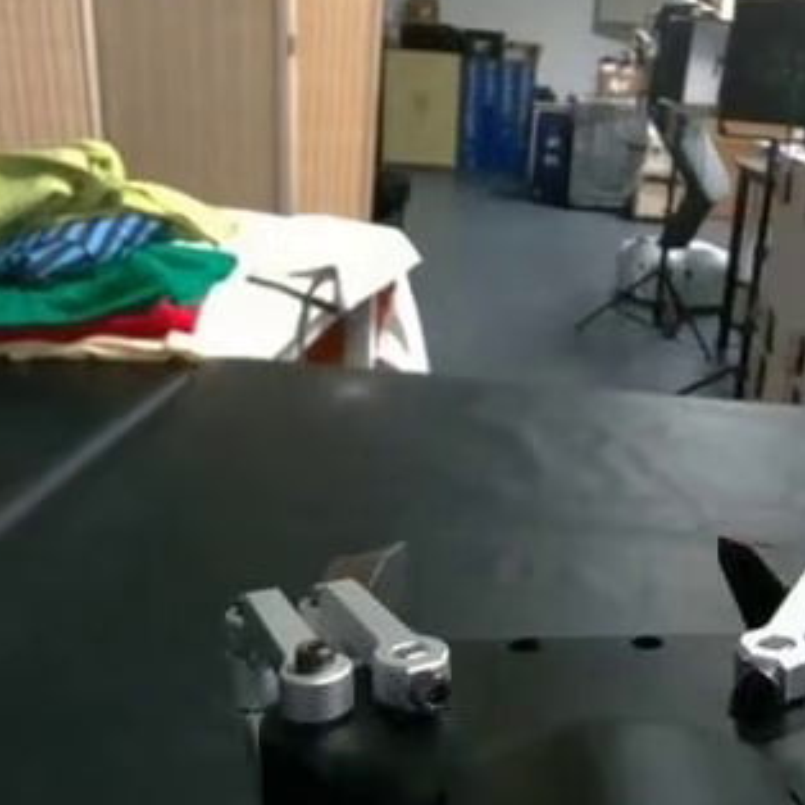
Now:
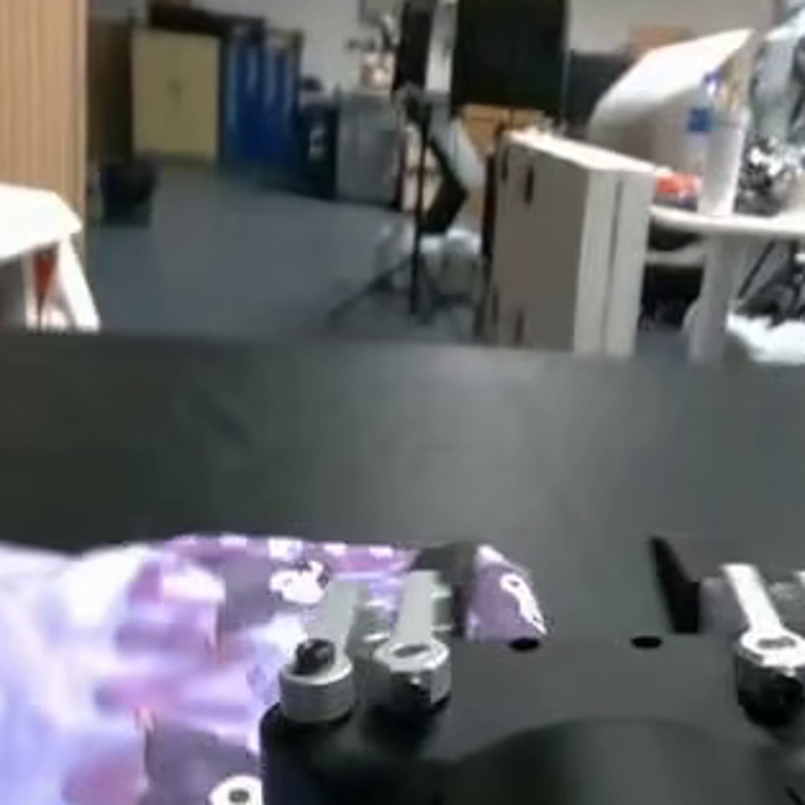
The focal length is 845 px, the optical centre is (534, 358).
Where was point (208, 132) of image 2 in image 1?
[449, 143]
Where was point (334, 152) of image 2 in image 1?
[569, 161]
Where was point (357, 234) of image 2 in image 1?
[597, 245]
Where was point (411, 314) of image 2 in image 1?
[656, 327]
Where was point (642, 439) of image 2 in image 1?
out of view
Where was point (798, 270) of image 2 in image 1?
out of view
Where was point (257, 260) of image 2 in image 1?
[502, 268]
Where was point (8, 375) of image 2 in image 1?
[468, 434]
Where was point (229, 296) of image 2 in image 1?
[480, 304]
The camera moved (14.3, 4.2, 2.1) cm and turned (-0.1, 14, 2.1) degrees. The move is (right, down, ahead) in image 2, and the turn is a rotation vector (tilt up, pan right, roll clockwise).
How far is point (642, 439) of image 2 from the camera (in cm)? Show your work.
Same point in image 1: out of view, so can't triangulate
Depth ≈ 51.9 cm
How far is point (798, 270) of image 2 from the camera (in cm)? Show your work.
Same point in image 1: out of view, so can't triangulate
Depth ≈ 232.4 cm
